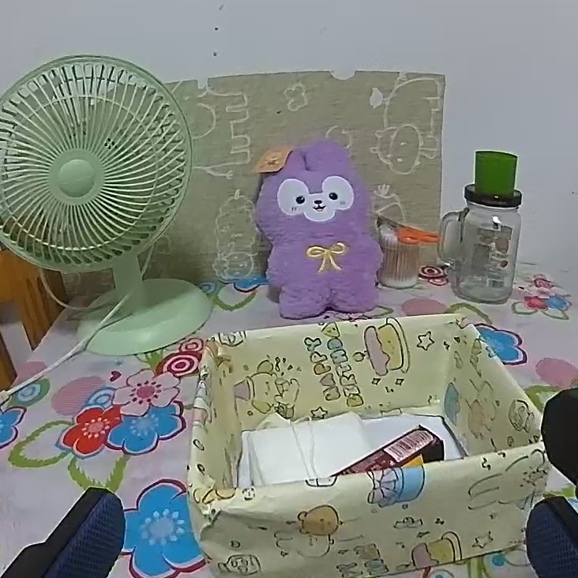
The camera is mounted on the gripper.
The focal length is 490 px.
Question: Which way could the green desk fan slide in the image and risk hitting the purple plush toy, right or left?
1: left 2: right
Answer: 2

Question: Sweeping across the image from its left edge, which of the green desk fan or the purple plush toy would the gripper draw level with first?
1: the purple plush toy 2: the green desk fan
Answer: 2

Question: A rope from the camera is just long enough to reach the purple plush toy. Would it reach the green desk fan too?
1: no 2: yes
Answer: 2

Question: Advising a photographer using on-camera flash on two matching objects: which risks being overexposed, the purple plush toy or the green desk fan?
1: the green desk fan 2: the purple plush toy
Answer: 1

